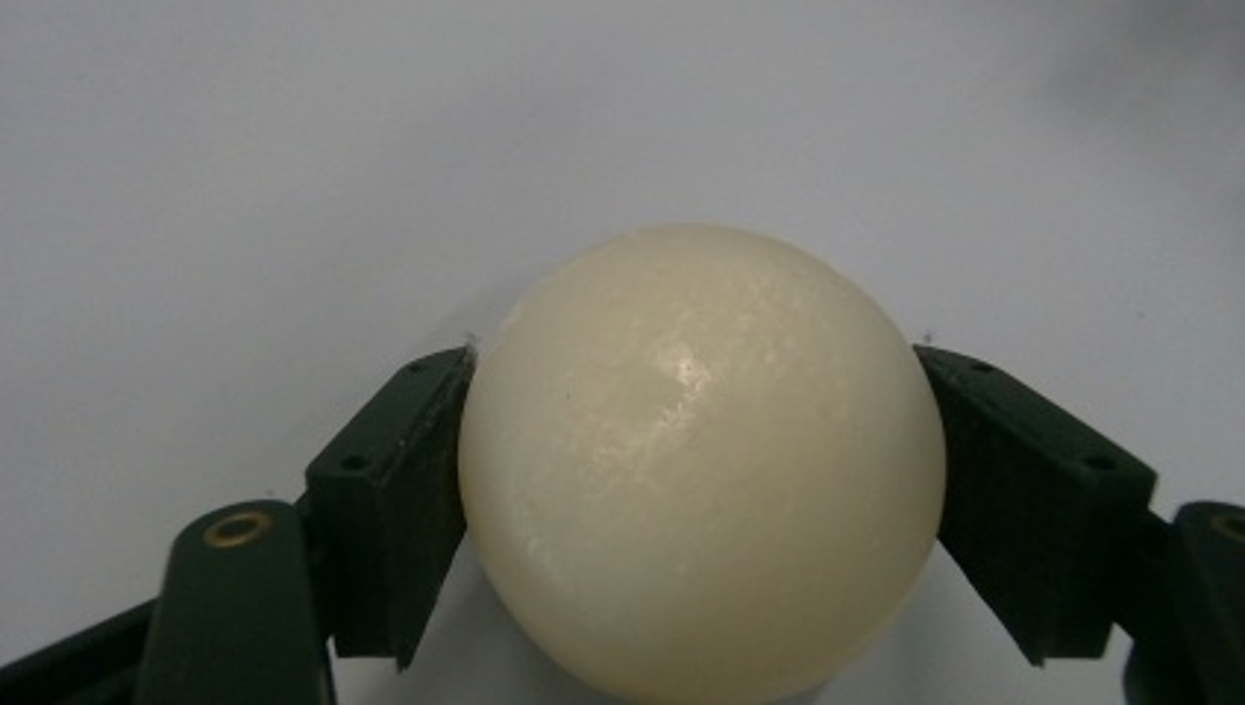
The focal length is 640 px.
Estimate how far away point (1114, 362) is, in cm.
12.6
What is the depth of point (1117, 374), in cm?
12.5
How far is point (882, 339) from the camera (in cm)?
8.0
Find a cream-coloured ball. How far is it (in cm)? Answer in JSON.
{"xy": [703, 471], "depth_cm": 6.9}
